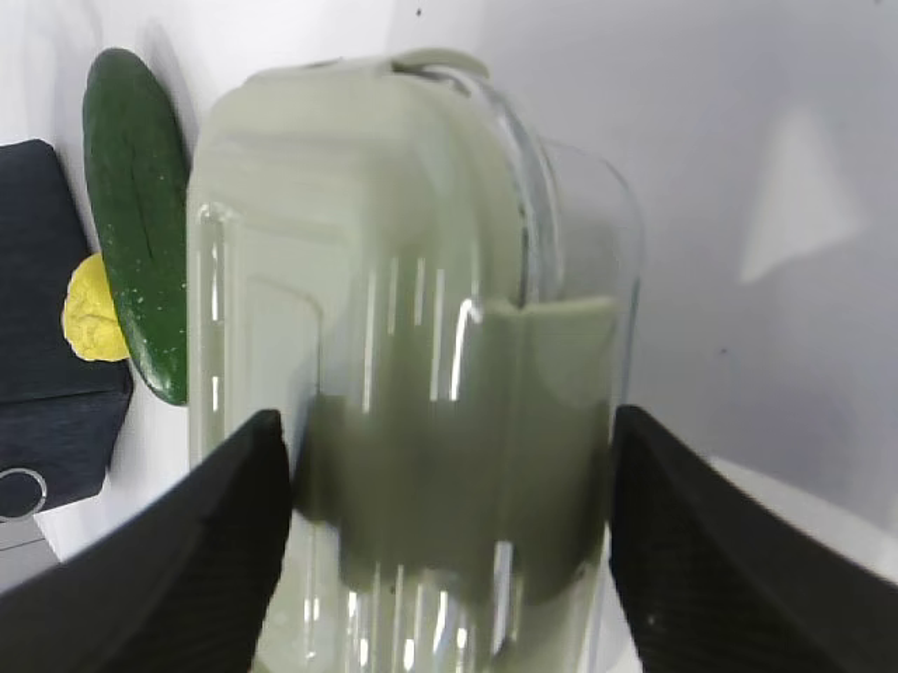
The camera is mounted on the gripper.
Operator: If an object at the centre and the lumpy yellow lemon were listed from right to left, would the lumpy yellow lemon be listed before or after the centre object?
Robot: after
Operator: In the unaltered camera image, is the lumpy yellow lemon to the right or left of the gripper?
Robot: left
Operator: Which image half, left or right, should the arm drop a lid in so it is on the other side from the cucumber?
Robot: right
Operator: Would a rightward sideways sweep of the gripper, in the camera's view, be the direction that could clip the cucumber?
Robot: no
